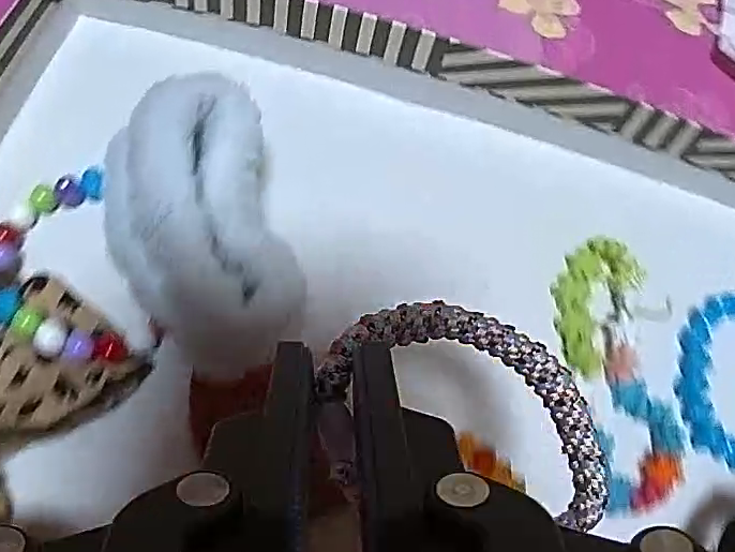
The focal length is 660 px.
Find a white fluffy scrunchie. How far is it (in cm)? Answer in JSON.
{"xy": [195, 249], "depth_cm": 15.3}
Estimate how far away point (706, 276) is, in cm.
22.2
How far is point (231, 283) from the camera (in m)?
0.154
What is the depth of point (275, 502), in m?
0.078
